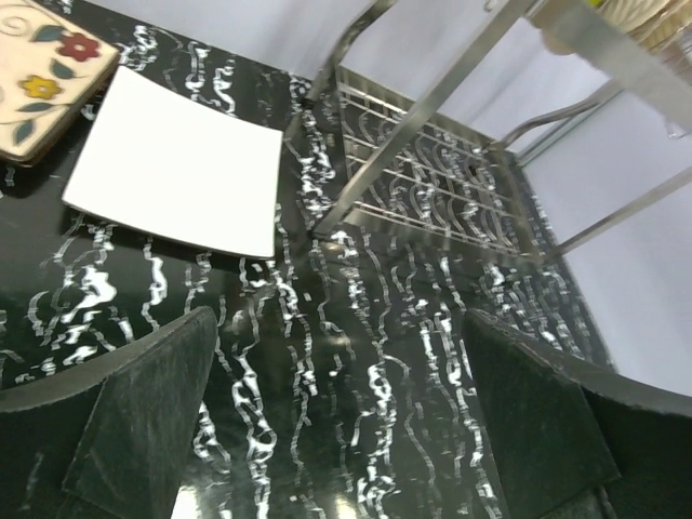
Q1. I need to know if the spot at pixel (573, 190) is closer than 49 inches to the camera. (Y/N)
A1. Y

Q2. 40 inches — is the spot at pixel (58, 121) closer than that to the camera? (Y/N)
A2. Y

Q3. Work out how far the spot at pixel (394, 133) is from the camera's viewpoint. (in inches) Just the number.
A3. 16.7

Q4. How far is the spot at pixel (555, 202) from where the picture was taken, in inches? Just the number.
A4. 37.7

Q5. Which object, the spot at pixel (496, 37) or the spot at pixel (231, 245), has more distance to the camera?
A5. spot at pixel (231, 245)

